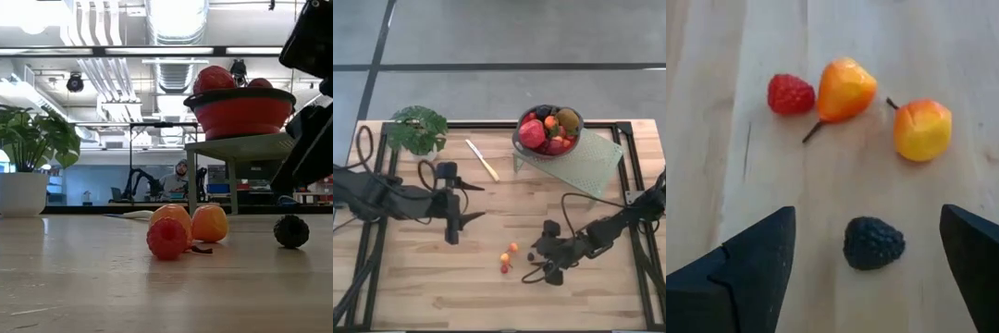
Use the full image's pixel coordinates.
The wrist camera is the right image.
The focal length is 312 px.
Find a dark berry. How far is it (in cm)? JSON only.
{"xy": [874, 241], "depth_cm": 13.1}
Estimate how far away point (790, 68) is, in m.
0.199
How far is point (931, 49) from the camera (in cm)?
19.7
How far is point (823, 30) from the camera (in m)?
0.212
